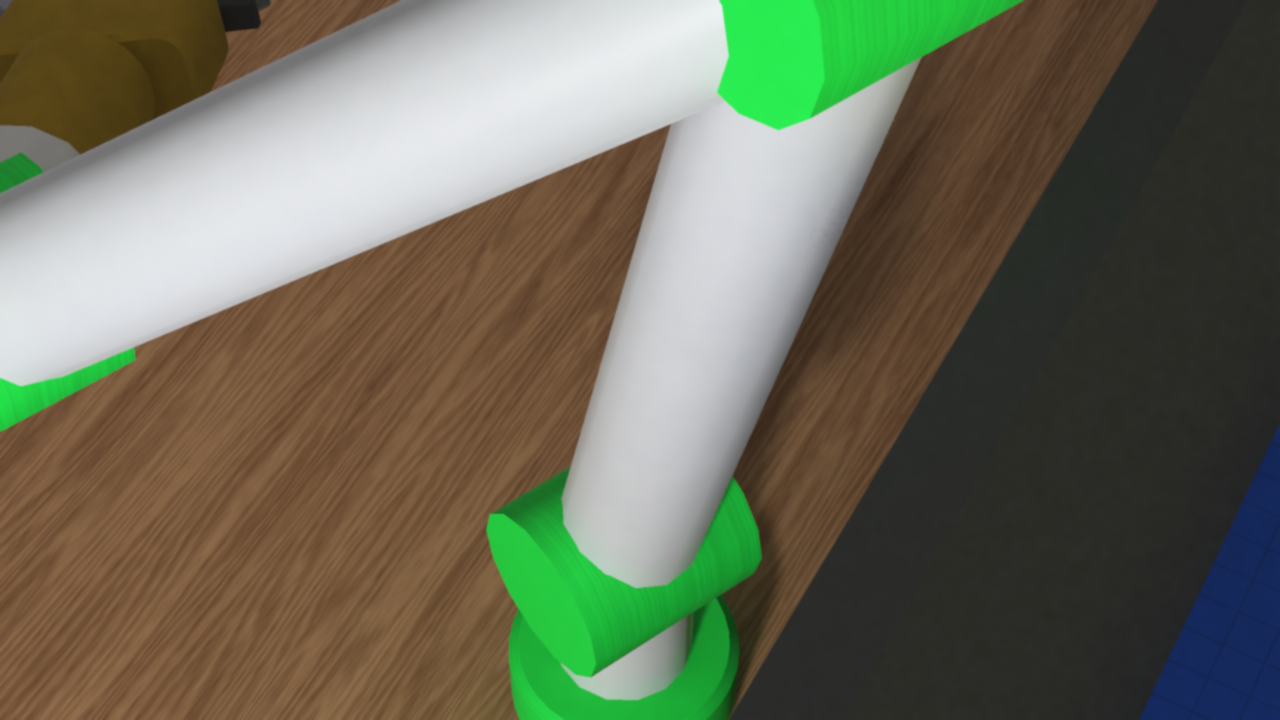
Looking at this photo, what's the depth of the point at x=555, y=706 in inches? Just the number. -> 35.6
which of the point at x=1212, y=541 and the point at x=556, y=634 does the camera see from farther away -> point at x=1212, y=541
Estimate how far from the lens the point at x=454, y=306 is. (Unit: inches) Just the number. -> 42.1
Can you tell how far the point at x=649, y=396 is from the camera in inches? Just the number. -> 27.6
